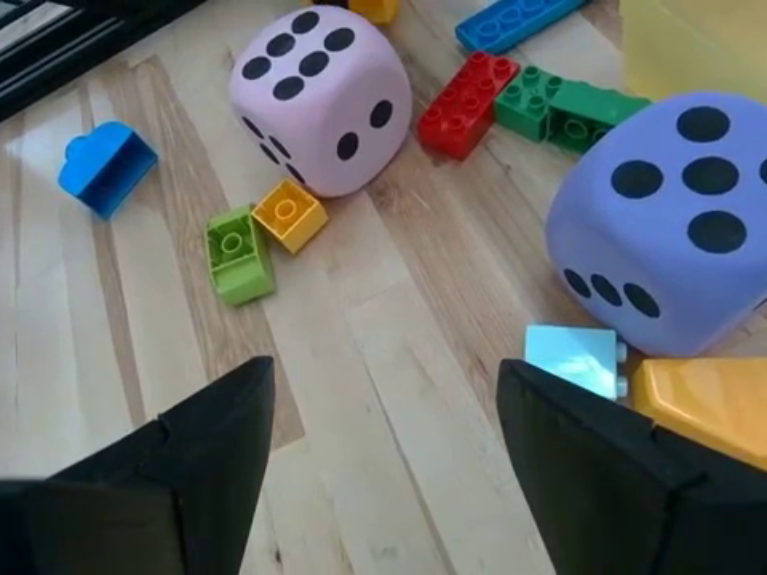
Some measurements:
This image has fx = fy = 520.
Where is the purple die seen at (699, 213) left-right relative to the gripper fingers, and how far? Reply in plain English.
Looks like 11.5 cm to the right.
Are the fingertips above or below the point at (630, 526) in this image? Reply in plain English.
The fingertips appear above the point at (630, 526) in the image.
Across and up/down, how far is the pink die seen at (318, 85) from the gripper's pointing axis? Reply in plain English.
It's 2.2 cm to the left and 6.1 cm up in the gripper's frame.
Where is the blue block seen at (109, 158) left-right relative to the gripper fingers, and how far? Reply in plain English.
Looks like 17.5 cm to the left.
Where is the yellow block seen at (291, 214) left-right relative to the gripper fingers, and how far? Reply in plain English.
Looks like 4.0 cm to the left.
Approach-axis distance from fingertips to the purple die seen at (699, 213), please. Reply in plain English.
That'd be 8.3 cm.
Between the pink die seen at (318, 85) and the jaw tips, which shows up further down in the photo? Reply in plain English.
In the photo, the jaw tips appear further down.
